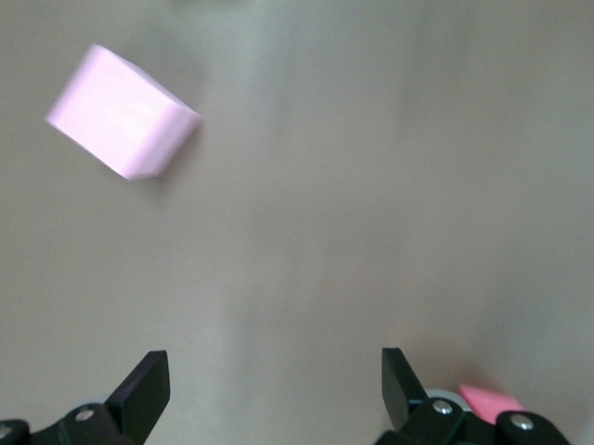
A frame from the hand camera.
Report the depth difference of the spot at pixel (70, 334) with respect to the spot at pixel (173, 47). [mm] It's 43 mm farther away.
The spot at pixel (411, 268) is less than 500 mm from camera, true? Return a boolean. true
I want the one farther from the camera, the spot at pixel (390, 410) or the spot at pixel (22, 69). The spot at pixel (22, 69), I'd say.
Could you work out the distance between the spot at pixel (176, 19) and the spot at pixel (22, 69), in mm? roughly 130 mm
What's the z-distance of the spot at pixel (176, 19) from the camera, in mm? 280 mm, roughly.
